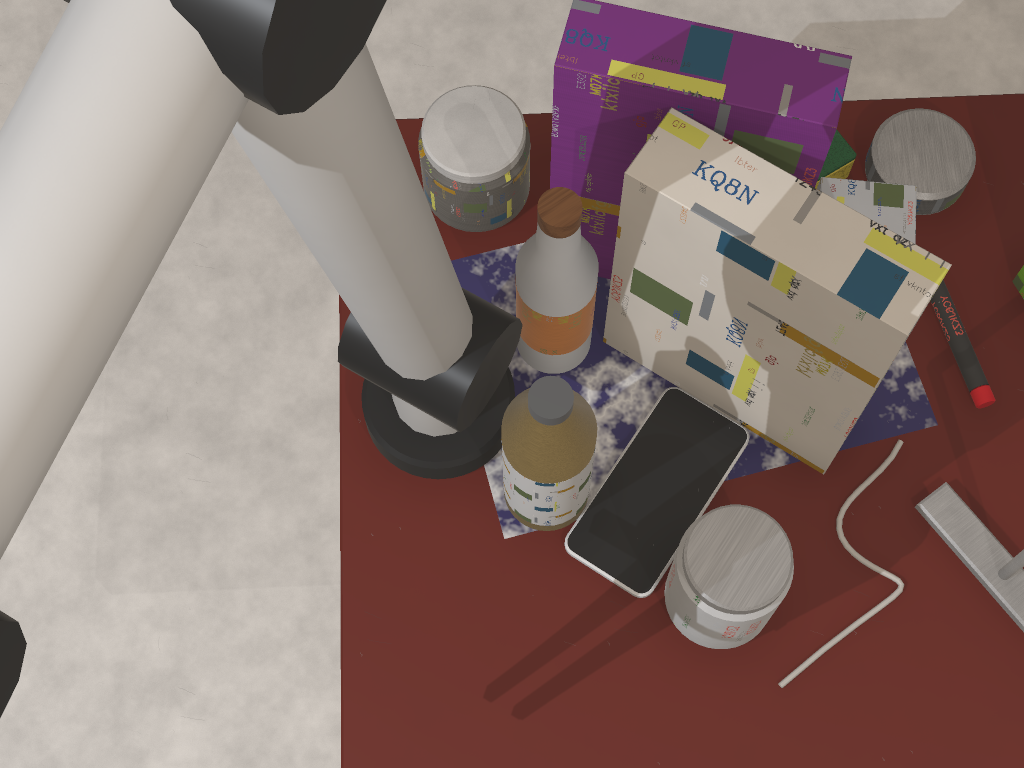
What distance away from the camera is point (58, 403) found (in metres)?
0.543

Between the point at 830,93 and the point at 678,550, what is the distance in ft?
1.072

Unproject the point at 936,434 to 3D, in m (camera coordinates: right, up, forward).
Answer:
(0.333, -0.040, 1.221)

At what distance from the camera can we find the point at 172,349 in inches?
81.14

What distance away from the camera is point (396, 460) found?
1.191 meters

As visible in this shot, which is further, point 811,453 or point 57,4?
point 57,4

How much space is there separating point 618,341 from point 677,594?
0.225 m

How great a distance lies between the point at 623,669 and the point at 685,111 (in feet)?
1.373

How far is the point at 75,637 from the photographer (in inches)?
75.81

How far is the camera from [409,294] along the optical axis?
2.893 ft

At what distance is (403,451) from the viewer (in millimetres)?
1182

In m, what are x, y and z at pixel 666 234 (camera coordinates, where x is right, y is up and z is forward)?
(0.102, 0.098, 1.023)

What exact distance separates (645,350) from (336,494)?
86.0 centimetres

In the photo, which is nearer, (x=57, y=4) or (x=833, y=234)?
(x=833, y=234)

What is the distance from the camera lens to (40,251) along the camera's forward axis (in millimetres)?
523

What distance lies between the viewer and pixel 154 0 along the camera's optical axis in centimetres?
52.1

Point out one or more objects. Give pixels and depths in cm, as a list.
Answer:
- bottle (556, 286): 109.8 cm
- marker (962, 347): 123.0 cm

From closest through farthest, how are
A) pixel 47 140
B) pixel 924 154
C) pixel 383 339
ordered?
pixel 47 140
pixel 383 339
pixel 924 154
